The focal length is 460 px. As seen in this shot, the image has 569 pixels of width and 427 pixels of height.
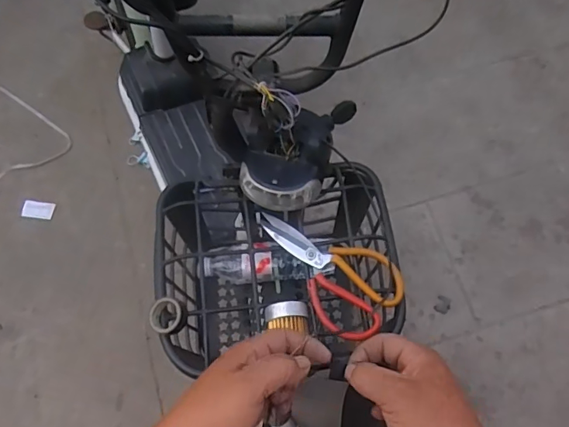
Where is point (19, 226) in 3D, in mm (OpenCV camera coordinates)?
(-813, 40, 1459)

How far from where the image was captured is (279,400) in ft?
1.21

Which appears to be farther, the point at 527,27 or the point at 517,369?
the point at 527,27

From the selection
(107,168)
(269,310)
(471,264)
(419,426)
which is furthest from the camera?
(107,168)

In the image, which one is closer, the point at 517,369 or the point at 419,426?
the point at 419,426

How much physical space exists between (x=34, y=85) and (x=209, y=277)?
122.5 centimetres

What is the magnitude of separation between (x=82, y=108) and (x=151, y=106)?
50.3 cm

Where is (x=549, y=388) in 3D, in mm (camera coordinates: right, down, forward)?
(709, 467, 1209)

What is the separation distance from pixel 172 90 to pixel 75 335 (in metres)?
0.73

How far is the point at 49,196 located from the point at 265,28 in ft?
4.01

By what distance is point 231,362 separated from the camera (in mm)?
340

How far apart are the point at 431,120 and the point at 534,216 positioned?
43.4cm

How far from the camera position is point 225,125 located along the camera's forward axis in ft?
1.89

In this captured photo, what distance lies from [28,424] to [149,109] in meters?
0.89

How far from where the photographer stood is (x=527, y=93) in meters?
1.59

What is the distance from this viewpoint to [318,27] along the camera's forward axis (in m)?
0.51

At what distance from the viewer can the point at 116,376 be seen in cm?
132.3

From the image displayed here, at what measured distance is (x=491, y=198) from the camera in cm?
142.3

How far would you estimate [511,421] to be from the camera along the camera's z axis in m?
1.21

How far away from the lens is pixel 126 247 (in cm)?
144.1

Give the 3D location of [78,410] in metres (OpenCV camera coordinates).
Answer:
(-0.558, 0.535, 1.281)

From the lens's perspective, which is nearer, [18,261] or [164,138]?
[164,138]

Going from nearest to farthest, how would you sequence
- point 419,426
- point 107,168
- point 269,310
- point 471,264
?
1. point 419,426
2. point 269,310
3. point 471,264
4. point 107,168
